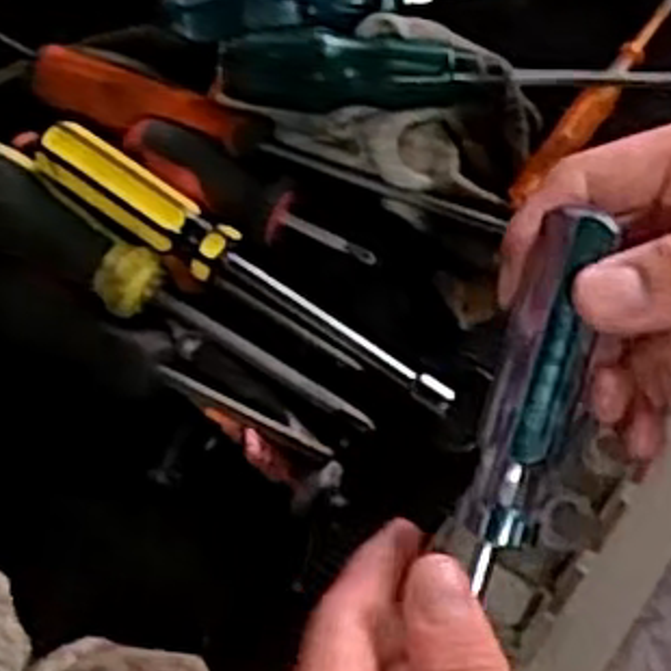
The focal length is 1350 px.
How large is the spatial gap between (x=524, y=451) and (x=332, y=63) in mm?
216

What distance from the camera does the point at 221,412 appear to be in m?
0.483

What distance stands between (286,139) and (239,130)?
19 millimetres

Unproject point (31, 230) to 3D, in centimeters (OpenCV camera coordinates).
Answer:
(-11.2, -3.9, 50.6)

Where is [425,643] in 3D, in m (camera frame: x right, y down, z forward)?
(0.021, 0.071, 0.315)

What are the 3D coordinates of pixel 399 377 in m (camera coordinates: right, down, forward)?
(0.023, 0.015, 0.483)

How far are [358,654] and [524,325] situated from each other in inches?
3.78

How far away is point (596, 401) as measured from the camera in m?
0.356

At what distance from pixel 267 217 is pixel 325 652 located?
23.0cm

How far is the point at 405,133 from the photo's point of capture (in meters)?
0.509

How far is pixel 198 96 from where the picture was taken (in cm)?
53.5

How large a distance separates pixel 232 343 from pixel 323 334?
33 millimetres

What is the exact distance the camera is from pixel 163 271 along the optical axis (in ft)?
1.629

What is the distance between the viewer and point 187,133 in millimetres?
521

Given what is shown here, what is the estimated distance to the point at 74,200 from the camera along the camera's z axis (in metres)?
0.507

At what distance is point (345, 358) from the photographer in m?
0.492

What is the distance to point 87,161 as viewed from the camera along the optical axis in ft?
1.635
